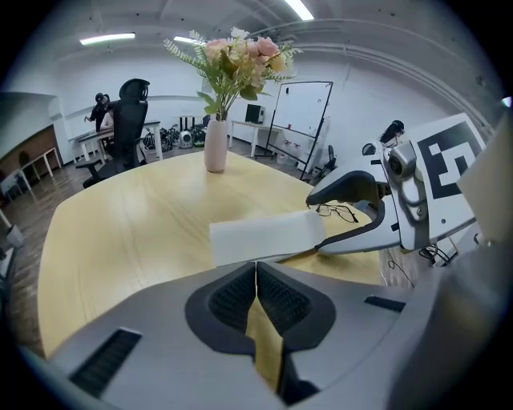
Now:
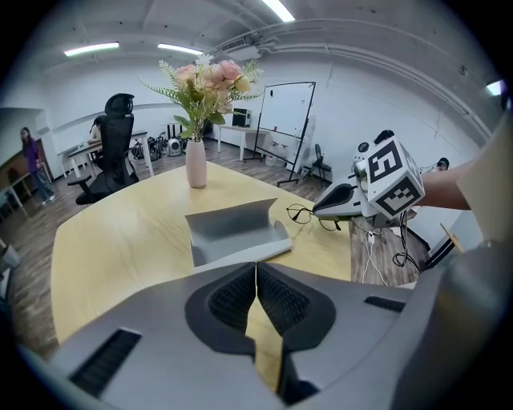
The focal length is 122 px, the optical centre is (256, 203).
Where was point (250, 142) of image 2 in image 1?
[262, 139]
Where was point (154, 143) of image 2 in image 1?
[166, 134]
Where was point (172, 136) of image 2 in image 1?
[184, 128]
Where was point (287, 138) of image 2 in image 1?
[300, 136]
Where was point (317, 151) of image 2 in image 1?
[330, 153]
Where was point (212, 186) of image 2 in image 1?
[229, 172]
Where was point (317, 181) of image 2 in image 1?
hidden
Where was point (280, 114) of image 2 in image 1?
[295, 112]
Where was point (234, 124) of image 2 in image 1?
[247, 120]
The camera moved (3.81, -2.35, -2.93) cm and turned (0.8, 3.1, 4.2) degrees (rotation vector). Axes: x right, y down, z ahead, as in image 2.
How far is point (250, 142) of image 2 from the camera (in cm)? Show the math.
Same point in image 1: (262, 139)
Lens distortion: small
Corrected for the turn = (262, 139) rotated by (-0.8, -3.1, -4.2) degrees = (251, 141)
Shift in x = 251 - 250 = 1 px, too small to triangulate
Estimated depth ≈ 361.9 cm
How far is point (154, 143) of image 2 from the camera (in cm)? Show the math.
Same point in image 1: (166, 134)
Lens distortion: too large to triangulate
Estimated depth ≈ 223.3 cm
